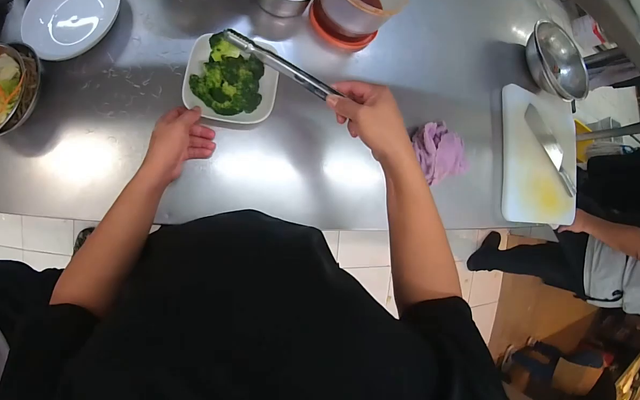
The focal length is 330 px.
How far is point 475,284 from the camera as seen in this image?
1.946 meters

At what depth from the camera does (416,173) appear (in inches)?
15.51

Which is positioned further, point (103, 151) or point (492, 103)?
point (492, 103)

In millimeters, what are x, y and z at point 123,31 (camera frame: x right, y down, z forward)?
(-345, -311, 463)

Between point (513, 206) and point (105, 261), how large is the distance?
868 mm

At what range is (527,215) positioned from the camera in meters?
0.775

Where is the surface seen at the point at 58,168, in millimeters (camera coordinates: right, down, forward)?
(-447, -54, 435)

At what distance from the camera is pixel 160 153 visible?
40.0 cm

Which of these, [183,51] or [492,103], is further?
[492,103]

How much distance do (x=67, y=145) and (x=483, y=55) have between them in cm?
96.8

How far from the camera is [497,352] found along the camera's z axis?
2399mm

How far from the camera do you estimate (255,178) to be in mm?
565

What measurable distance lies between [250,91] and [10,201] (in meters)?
0.500

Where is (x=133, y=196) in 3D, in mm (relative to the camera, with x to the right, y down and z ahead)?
(-240, -3, 379)

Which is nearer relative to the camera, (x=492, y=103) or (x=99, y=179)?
(x=99, y=179)

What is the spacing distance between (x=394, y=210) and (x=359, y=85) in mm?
167

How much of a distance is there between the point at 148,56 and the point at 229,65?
0.157 meters

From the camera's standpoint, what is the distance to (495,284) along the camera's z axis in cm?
201.1

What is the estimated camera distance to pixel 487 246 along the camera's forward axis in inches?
75.32

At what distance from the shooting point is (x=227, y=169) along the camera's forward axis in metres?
0.541

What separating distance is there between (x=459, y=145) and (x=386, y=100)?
322 mm
